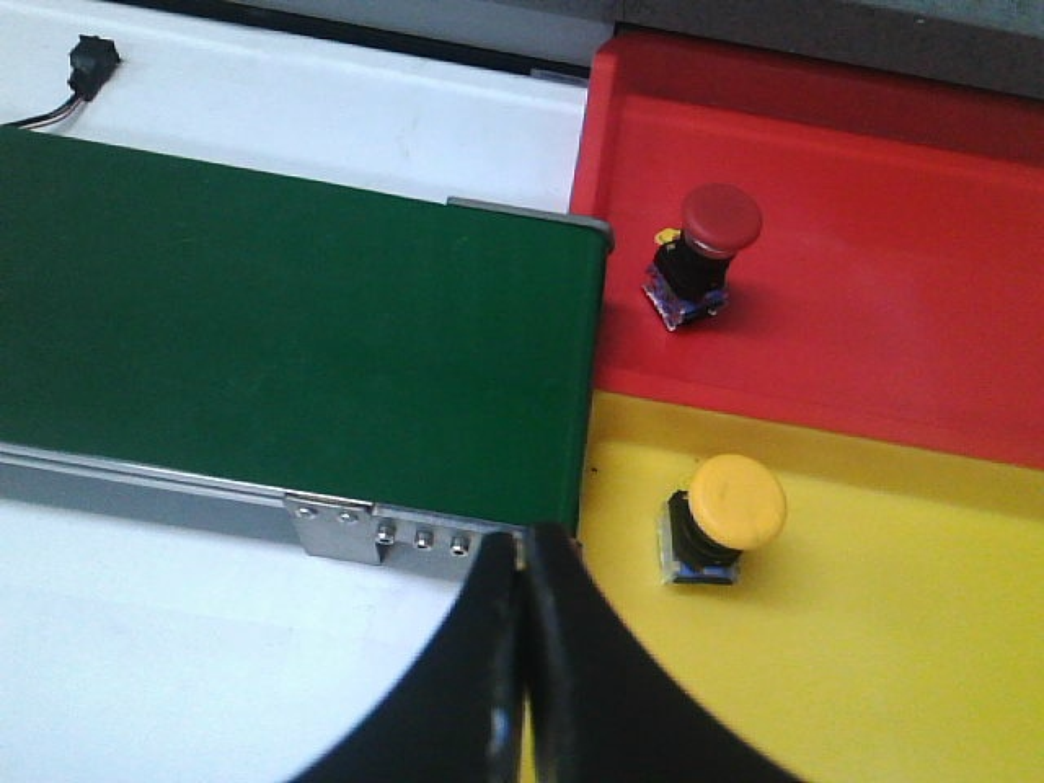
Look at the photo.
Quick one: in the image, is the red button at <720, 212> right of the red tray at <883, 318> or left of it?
left

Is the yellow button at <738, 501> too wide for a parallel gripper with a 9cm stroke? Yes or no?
no

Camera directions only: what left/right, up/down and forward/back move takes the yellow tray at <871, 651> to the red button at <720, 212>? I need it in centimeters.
left: 6.2 / up: 19.6 / forward: 1.7

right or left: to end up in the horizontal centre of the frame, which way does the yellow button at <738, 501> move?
left

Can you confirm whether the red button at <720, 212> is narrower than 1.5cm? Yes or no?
no

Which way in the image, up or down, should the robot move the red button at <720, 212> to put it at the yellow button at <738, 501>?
down

